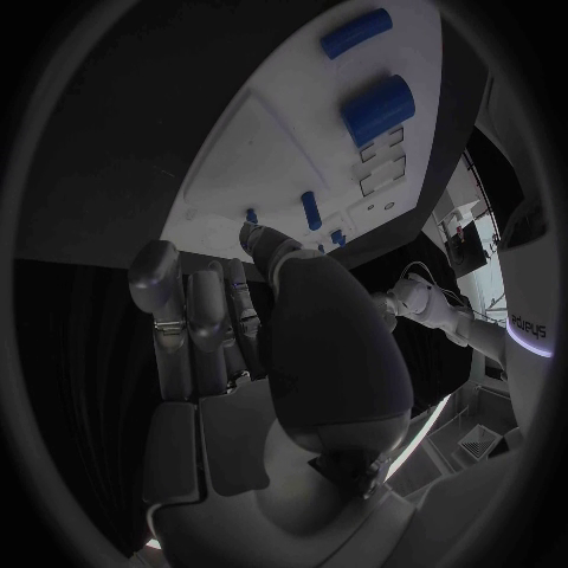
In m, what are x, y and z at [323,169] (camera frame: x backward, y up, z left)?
(-0.164, 0.107, -0.051)

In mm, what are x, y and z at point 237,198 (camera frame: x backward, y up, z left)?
(-154, 71, 45)

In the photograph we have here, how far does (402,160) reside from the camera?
13.6cm

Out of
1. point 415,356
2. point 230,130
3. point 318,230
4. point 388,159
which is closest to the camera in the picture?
point 230,130

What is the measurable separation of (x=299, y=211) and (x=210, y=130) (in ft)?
0.466

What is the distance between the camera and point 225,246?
253 millimetres

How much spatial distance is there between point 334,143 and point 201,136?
0.126m

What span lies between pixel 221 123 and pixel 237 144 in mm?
19

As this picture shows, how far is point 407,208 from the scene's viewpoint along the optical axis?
288 millimetres

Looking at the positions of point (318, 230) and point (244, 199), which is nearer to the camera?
point (244, 199)

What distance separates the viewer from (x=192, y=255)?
247 mm

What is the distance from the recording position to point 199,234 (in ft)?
0.674

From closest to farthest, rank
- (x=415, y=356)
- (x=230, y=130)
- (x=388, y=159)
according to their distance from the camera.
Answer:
(x=230, y=130) < (x=388, y=159) < (x=415, y=356)

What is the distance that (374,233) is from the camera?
1.280ft

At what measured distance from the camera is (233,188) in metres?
0.141

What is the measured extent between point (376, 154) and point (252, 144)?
13.7 cm

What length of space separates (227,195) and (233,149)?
0.152 ft

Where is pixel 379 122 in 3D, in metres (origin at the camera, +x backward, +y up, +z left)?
(-0.085, 0.101, -0.077)

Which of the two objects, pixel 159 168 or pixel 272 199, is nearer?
pixel 159 168

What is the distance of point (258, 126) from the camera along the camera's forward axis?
0.309 ft

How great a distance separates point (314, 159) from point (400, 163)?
0.113m

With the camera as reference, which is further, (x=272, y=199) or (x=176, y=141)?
(x=272, y=199)

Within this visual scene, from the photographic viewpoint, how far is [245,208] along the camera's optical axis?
17.4 centimetres
